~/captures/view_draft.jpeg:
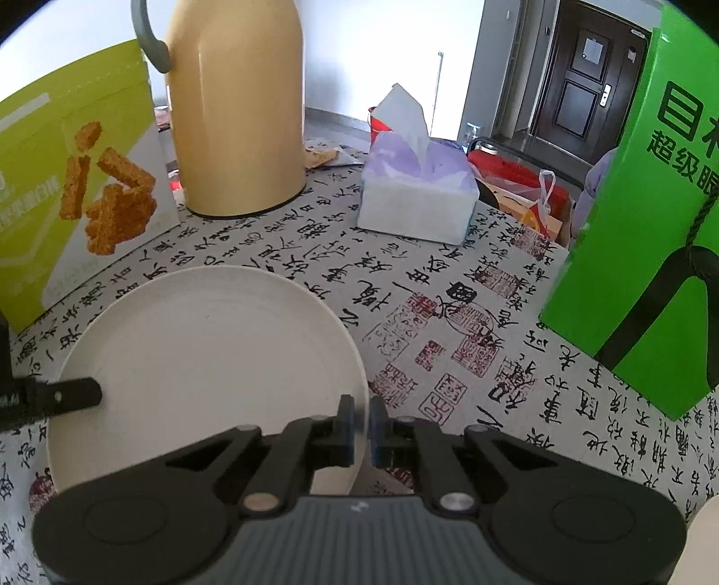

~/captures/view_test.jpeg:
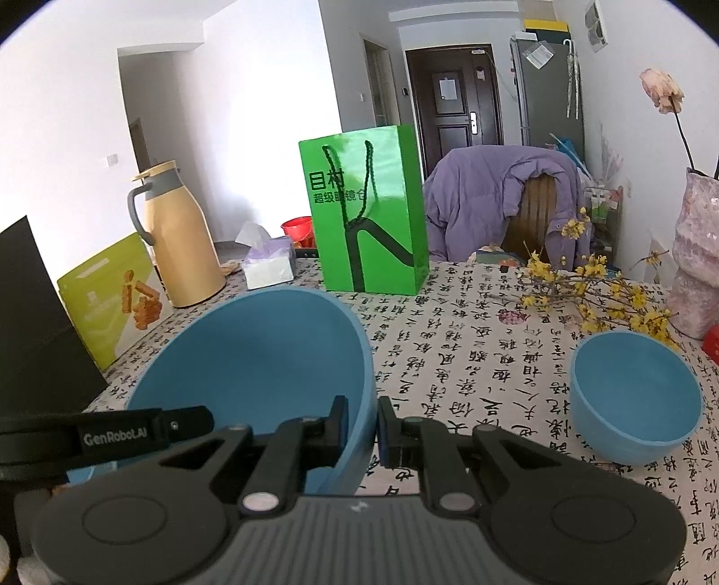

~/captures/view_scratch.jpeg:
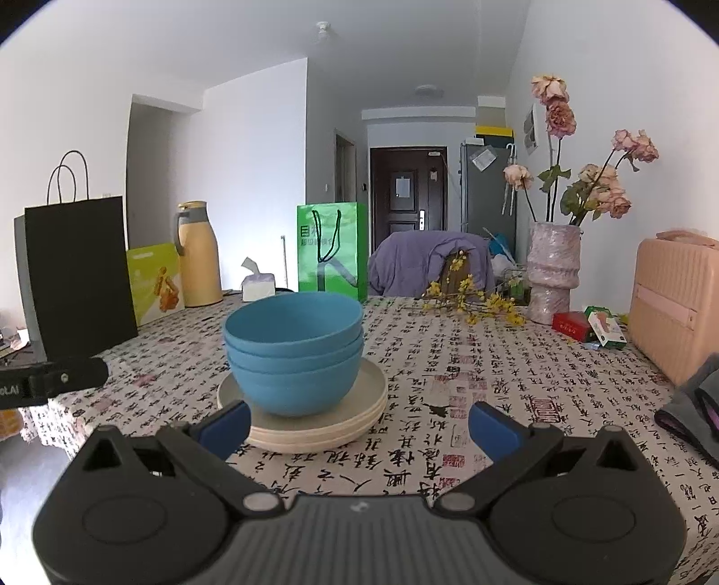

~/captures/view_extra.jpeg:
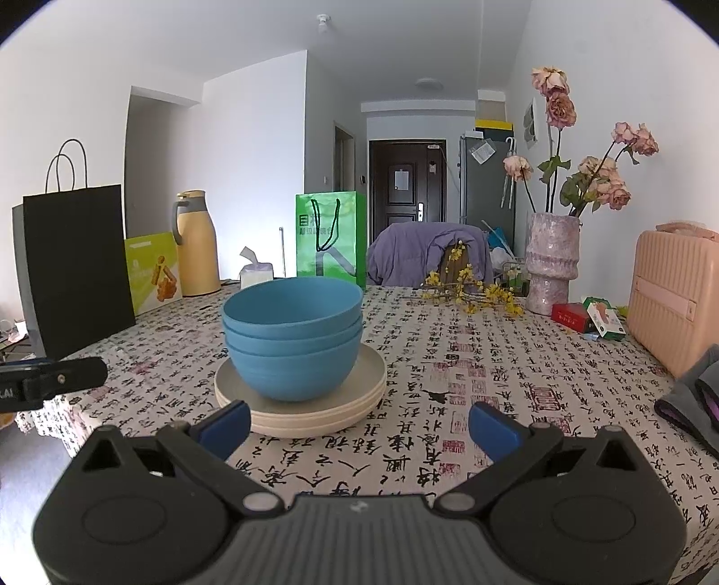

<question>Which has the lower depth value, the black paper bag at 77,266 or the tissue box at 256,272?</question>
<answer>The nearer one is the black paper bag.</answer>
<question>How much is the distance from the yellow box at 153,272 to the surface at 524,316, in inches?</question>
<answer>I'd say 38.7 inches.</answer>
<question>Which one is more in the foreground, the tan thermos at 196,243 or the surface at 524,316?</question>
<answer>Should be the surface at 524,316.</answer>
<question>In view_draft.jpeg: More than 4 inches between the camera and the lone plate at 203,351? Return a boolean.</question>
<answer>True</answer>
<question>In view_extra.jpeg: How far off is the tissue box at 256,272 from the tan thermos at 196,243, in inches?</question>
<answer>approx 8.5 inches</answer>
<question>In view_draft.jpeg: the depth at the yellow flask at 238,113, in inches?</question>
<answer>The depth is 9.3 inches.</answer>
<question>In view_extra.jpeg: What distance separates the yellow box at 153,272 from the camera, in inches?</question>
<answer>Approximately 30.9 inches.</answer>
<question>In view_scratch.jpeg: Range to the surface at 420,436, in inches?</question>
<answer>14.9 inches or so.</answer>
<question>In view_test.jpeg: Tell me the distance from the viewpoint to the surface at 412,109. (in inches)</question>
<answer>162.7 inches from the camera.</answer>
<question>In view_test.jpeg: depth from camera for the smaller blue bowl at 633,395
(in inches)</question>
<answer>It's 10.7 inches away.</answer>
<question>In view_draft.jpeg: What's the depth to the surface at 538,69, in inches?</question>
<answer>108.5 inches or so.</answer>
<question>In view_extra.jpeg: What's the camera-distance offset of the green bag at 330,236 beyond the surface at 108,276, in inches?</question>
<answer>That's about 13.1 inches.</answer>
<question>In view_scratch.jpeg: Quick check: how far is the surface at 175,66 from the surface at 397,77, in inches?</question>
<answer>Somewhere around 101.7 inches.</answer>
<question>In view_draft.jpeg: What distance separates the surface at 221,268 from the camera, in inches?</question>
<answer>Looks like 7.5 inches.</answer>
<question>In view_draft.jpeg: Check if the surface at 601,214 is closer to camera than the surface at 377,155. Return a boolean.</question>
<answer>True</answer>
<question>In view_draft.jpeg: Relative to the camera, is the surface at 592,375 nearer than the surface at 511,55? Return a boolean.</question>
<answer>True</answer>
